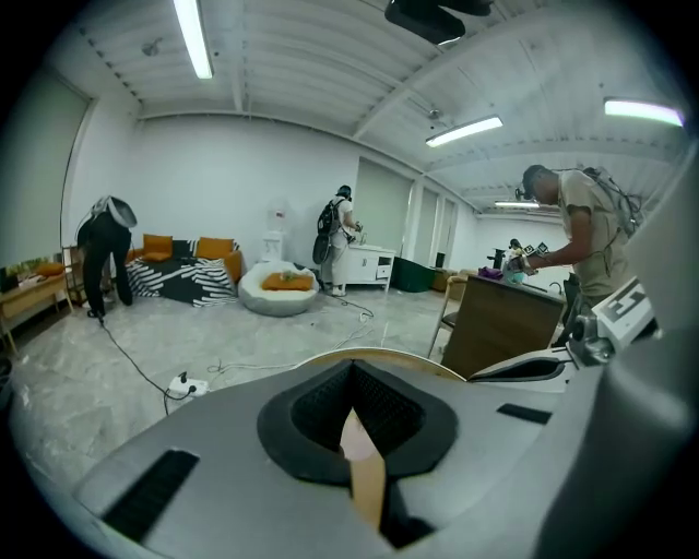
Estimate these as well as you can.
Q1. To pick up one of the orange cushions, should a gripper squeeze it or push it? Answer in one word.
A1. Squeeze

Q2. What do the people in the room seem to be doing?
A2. They seem to be handling household items at separate stations while wearing backpack-like gear.

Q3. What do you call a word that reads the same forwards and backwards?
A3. A palindrome

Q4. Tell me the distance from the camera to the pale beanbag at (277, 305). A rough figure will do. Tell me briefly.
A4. Maybe 1.5 meters.

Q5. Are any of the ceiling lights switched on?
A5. Yes, several are lit.

